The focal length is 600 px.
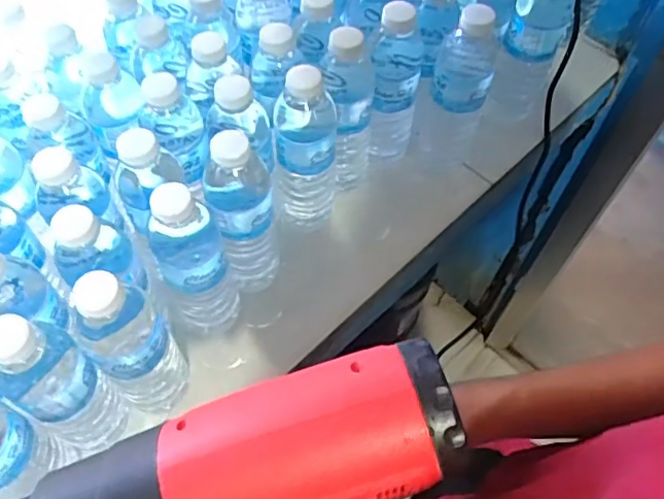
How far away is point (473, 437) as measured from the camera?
1.278ft

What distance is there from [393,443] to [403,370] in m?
0.035

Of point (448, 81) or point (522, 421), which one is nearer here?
point (522, 421)

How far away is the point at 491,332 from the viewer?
1426 mm

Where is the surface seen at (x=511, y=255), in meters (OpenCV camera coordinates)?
(0.367, 0.011, 1.251)

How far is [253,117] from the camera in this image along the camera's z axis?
528 millimetres

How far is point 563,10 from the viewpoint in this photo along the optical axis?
641mm

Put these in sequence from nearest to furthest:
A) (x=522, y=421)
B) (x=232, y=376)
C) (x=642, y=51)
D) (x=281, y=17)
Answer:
(x=522, y=421)
(x=232, y=376)
(x=281, y=17)
(x=642, y=51)

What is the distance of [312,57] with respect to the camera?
0.682 metres

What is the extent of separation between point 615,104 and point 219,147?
0.595 m

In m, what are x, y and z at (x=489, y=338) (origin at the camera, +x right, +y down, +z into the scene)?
(0.372, 0.210, 1.446)

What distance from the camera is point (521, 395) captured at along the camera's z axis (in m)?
0.398

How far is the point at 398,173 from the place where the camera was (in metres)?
0.710

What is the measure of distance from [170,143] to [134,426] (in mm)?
262

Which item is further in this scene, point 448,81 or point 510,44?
point 510,44

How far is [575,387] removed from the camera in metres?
0.406

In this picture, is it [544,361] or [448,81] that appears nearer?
[448,81]

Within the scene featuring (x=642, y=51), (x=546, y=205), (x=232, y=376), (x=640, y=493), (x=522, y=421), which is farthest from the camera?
(x=546, y=205)

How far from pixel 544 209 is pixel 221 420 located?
898 millimetres

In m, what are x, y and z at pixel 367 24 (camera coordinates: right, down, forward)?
(0.041, -0.264, 0.697)

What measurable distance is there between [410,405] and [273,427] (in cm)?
6.8

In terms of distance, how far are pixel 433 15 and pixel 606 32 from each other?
0.985ft

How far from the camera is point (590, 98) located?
2.590 ft
